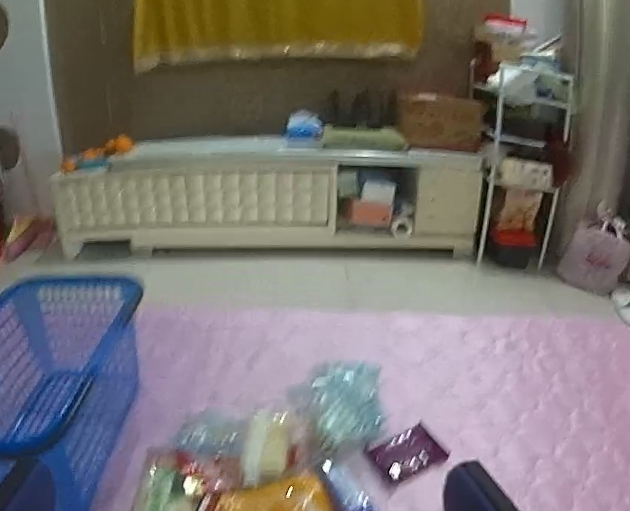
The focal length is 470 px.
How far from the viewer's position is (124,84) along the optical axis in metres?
1.767

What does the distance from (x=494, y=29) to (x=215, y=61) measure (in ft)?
3.654

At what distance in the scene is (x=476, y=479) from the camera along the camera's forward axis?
0.091 metres

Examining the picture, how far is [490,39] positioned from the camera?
5.215 feet

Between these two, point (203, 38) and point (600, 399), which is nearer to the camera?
point (600, 399)

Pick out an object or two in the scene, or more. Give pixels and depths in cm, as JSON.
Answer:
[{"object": "dark purple sachet", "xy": [404, 450], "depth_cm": 40.8}, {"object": "pale blue packet", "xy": [341, 393], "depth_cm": 42.5}, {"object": "basket", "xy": [35, 374], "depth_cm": 45.7}, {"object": "tabletop", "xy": [511, 389], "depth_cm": 49.8}, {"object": "small lilac pack", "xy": [351, 496], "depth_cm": 35.1}]

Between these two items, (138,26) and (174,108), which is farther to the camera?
(174,108)

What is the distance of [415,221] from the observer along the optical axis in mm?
1718

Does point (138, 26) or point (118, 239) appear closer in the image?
point (138, 26)

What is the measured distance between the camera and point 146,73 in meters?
1.750

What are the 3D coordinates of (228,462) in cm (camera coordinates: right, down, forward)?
(-7.3, 18.0, 37.2)

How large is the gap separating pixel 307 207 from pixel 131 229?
66.3 cm

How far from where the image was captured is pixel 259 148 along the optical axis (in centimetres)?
164.8

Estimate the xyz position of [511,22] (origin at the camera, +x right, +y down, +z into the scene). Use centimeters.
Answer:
(80.1, -94.6, 157.2)

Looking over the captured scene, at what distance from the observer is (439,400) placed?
48.0cm

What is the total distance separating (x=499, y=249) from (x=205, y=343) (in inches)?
55.30

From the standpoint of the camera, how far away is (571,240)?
161.6 centimetres

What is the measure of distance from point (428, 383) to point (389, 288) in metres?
1.040
